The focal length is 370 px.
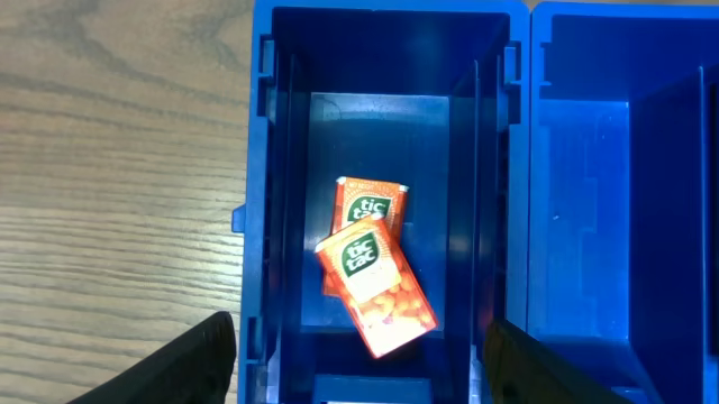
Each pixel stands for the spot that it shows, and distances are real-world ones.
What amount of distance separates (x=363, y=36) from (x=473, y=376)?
0.484 feet

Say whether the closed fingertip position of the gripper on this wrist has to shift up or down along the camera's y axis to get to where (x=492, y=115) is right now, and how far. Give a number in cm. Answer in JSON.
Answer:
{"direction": "up", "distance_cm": 6.9}

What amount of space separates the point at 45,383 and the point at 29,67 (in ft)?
0.61

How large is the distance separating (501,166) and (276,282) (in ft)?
0.32

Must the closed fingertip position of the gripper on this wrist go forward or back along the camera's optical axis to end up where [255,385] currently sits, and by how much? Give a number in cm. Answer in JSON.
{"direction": "forward", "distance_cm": 3.3}

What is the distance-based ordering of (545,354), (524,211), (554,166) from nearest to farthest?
(545,354) < (524,211) < (554,166)

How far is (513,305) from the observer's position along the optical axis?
0.12m

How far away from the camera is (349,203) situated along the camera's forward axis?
0.616 ft

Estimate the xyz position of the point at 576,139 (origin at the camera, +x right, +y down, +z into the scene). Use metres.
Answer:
(0.128, -0.036, 0.205)

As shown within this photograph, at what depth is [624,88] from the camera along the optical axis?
0.19m

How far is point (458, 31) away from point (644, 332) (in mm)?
179

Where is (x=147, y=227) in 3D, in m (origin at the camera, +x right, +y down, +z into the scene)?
(-0.119, 0.014, 0.211)

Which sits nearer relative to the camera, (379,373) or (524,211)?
(524,211)

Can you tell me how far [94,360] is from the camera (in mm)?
207

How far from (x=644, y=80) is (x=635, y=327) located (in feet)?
0.42

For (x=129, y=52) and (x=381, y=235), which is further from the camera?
(x=129, y=52)

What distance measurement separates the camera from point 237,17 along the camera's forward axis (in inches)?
8.54

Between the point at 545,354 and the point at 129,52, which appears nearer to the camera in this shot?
the point at 545,354

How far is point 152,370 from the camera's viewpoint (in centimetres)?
6.8

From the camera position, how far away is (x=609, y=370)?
18.4 centimetres

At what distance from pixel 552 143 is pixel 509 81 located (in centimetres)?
9.7

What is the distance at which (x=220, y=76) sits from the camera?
21.5 cm

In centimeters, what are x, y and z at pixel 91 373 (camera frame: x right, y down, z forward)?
(-14.9, 9.8, 20.7)

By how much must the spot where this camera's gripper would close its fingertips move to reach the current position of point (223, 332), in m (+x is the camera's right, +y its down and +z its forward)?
(-0.033, -0.002, -0.003)

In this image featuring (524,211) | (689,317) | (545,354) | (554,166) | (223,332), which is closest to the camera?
(545,354)

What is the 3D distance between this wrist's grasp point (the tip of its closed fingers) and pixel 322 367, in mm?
97

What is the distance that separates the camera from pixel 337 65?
0.18 metres
